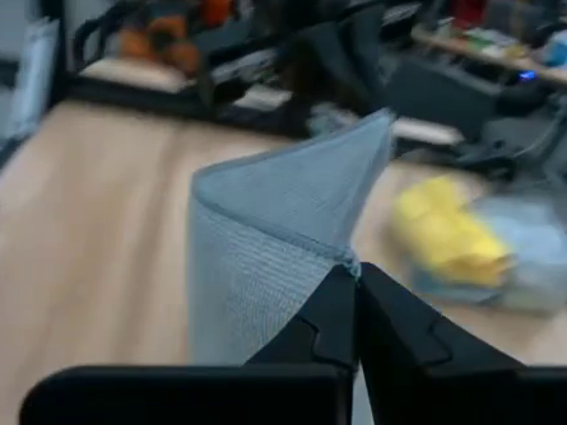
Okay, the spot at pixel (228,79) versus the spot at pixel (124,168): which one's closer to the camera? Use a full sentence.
In this photo, of the spot at pixel (228,79) and the spot at pixel (124,168), the one closer to the camera is the spot at pixel (228,79).
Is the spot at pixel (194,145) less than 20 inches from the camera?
no
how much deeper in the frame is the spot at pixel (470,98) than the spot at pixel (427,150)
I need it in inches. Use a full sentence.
Along the optical axis, the spot at pixel (470,98) lies beyond the spot at pixel (427,150) by 47.0 inches.
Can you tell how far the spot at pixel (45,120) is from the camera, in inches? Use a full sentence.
The distance between the lens and the spot at pixel (45,120) is 22.3 inches.
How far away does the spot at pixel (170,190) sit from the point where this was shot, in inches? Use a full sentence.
The distance between the lens and the spot at pixel (170,190) is 20.3 inches.
